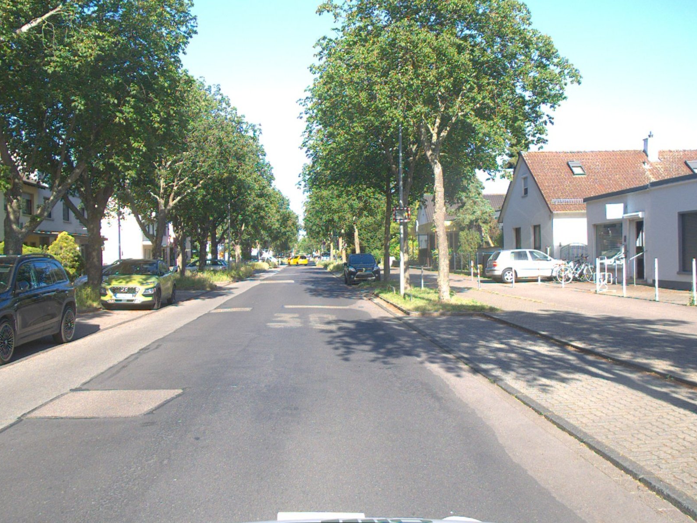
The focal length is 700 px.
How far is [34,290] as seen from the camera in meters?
11.9

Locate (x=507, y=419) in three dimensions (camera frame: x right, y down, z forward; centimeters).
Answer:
(154, 146, 684)

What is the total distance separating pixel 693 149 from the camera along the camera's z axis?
39429mm

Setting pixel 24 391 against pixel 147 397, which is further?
pixel 24 391

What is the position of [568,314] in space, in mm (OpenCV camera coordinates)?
(5108, 1160, 16429)

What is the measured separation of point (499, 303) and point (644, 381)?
39.3 ft

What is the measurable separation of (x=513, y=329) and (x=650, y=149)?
28551mm

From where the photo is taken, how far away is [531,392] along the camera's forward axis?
26.5 ft

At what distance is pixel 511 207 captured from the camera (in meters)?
41.5

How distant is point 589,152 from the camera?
39.1 m

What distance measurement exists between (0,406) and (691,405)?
7235 millimetres

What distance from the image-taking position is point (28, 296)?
12.1 meters

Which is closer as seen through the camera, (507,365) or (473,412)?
(473,412)

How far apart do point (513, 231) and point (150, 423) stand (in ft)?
122

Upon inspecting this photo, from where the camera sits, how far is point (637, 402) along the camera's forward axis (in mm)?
7344

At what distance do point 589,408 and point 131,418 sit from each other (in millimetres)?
4543

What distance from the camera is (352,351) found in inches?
464

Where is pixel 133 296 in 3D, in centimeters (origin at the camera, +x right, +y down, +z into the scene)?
(-668, 102, 2174)

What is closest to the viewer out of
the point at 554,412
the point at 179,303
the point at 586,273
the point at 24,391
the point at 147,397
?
the point at 554,412

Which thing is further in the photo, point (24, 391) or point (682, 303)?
point (682, 303)

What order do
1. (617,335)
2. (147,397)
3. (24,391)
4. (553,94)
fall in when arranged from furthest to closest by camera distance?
(553,94) > (617,335) > (24,391) > (147,397)

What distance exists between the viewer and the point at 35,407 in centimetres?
761

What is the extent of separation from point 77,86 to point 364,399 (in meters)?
13.7
